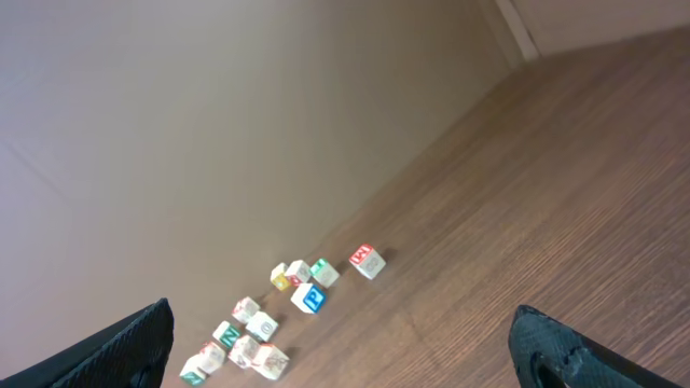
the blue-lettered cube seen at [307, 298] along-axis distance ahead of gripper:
31 cm
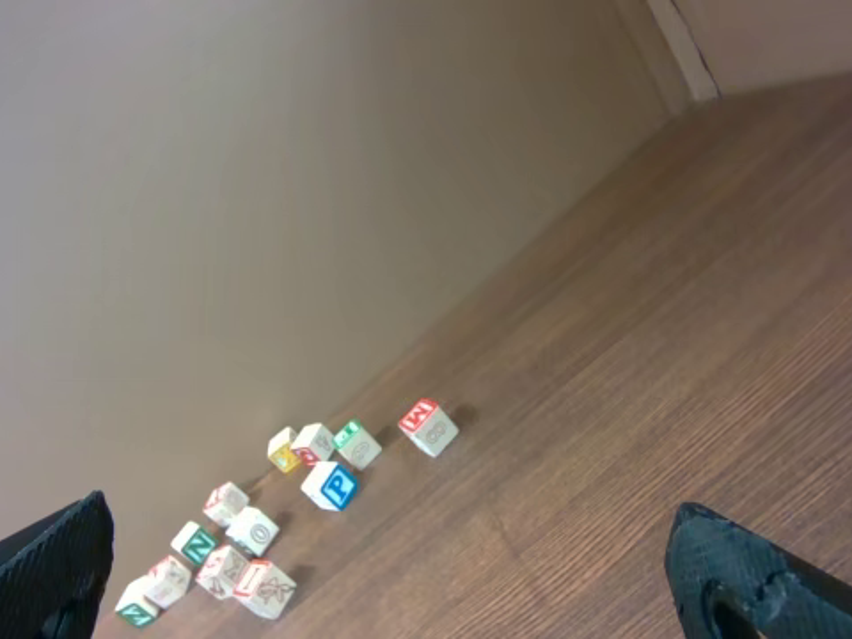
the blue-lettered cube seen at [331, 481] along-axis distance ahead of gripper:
32 cm
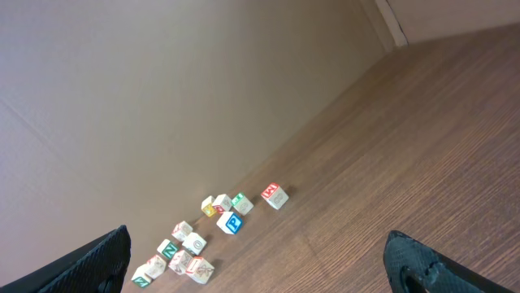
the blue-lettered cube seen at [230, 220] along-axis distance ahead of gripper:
32 cm
